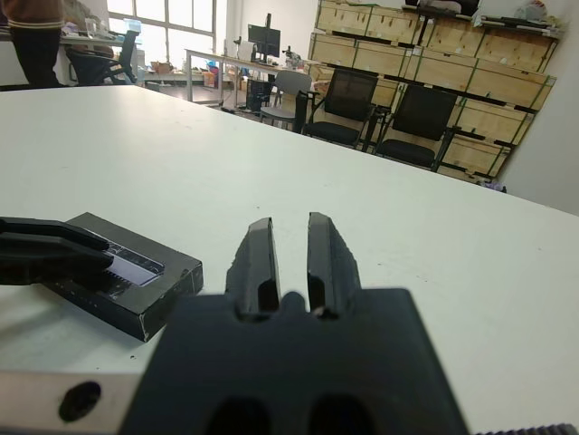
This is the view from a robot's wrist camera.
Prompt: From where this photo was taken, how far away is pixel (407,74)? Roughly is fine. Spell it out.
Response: Two hundred thirty-two centimetres

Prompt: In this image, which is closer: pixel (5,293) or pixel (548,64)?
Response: Pixel (5,293)

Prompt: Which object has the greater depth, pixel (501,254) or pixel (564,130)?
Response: Pixel (564,130)

